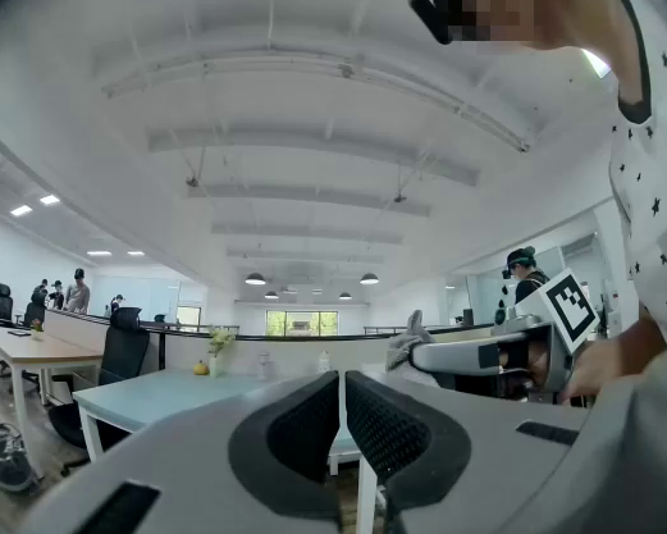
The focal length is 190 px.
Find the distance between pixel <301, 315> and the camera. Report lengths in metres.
6.0 m

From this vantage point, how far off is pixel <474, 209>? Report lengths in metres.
3.3 m

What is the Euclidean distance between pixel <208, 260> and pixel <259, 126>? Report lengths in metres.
3.7 m

